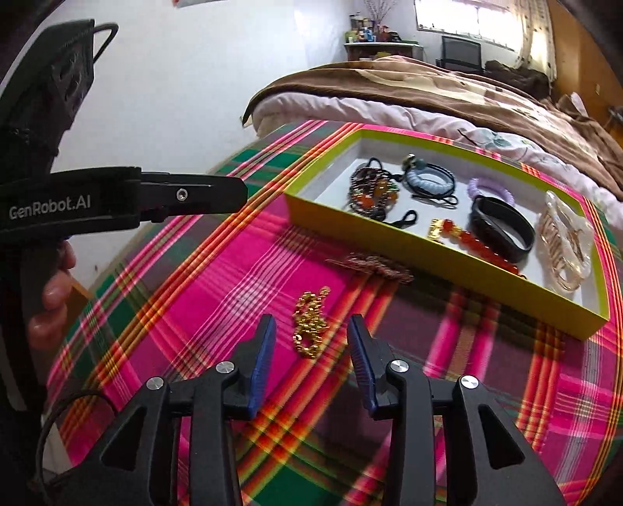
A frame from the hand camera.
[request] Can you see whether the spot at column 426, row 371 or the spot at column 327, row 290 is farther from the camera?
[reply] the spot at column 327, row 290
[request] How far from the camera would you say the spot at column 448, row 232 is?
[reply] Maybe 16.2 cm.
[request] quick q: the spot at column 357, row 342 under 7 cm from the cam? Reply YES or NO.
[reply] NO
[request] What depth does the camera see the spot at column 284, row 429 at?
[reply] It's 10.5 cm away.
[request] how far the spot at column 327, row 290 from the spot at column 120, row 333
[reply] They're about 18.8 cm apart.
